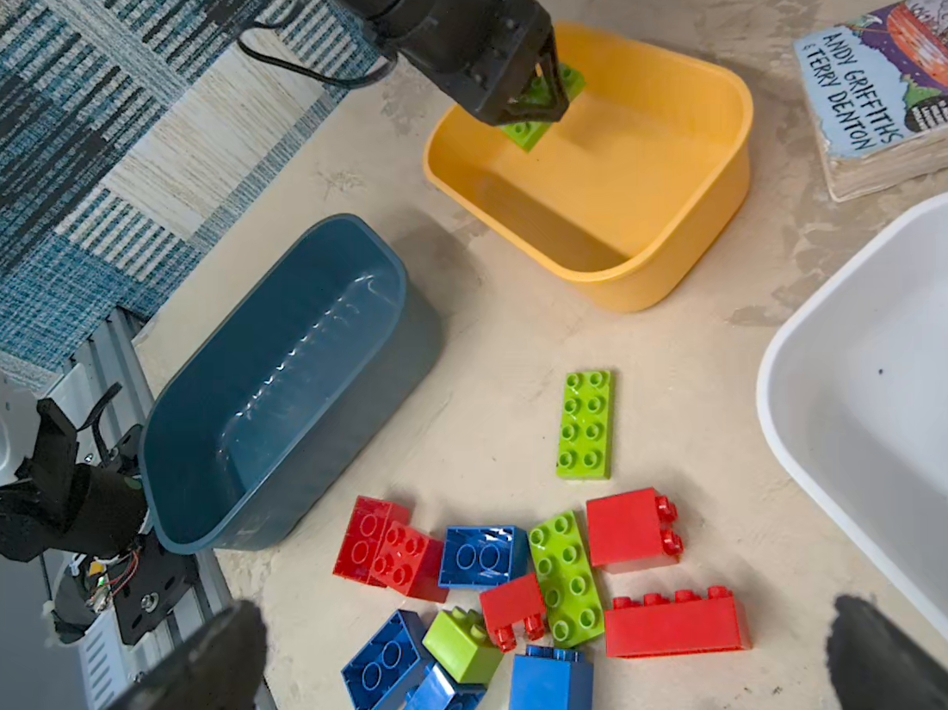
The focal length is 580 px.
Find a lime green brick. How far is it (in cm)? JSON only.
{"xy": [456, 642], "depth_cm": 31.9}
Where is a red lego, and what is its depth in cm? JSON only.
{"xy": [657, 627], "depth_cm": 28.1}
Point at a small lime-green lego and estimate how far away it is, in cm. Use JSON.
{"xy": [554, 538], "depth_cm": 34.1}
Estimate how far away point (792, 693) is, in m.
0.272
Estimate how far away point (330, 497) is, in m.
0.441
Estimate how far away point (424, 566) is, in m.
0.346
